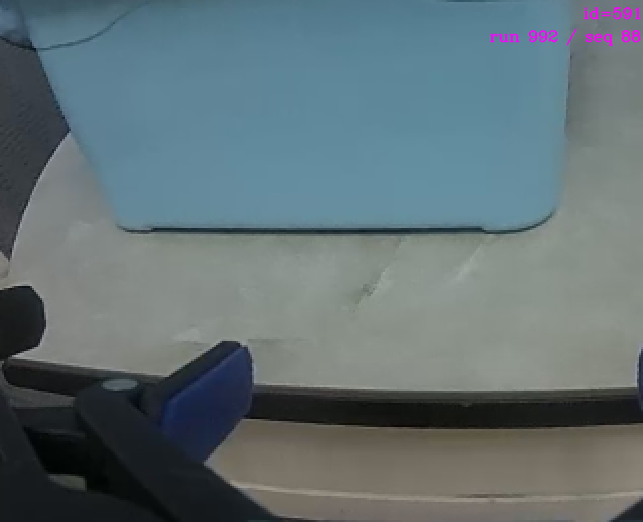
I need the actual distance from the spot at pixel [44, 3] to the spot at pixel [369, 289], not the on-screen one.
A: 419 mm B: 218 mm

B

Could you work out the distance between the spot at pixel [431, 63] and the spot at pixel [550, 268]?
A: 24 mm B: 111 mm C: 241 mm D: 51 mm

B

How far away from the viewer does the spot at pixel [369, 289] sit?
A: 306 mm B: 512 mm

A

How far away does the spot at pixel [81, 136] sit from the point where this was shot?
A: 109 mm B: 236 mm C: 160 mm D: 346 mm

D

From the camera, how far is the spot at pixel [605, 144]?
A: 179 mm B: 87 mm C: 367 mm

C

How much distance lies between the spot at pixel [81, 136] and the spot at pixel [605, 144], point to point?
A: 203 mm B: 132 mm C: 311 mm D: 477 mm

C

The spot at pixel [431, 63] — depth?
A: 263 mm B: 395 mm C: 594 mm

A

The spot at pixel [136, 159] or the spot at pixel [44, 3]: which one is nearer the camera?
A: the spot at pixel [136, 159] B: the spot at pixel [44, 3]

B

